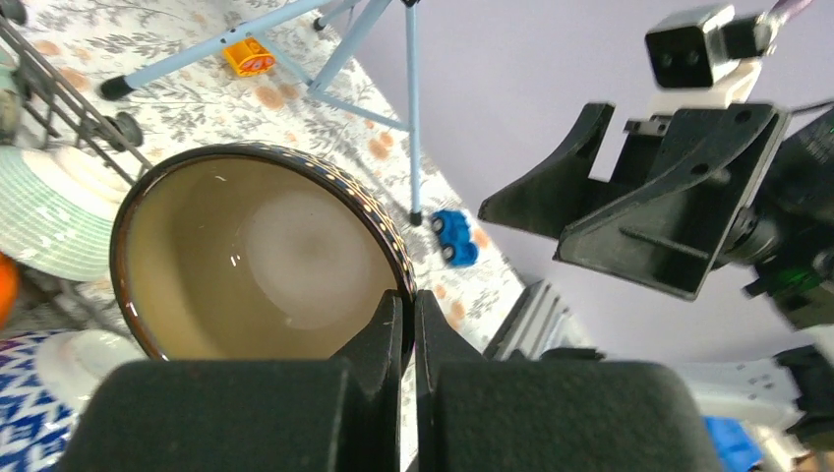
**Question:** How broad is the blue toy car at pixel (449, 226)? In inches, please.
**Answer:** 2.0 in.

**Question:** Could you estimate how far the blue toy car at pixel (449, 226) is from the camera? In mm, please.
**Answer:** 666 mm.

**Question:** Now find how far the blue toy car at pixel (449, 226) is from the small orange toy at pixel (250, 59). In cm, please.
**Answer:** 36.2 cm.

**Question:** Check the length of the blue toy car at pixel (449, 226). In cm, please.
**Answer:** 9.5 cm.

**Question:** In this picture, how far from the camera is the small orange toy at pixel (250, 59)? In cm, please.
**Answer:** 54.1 cm.

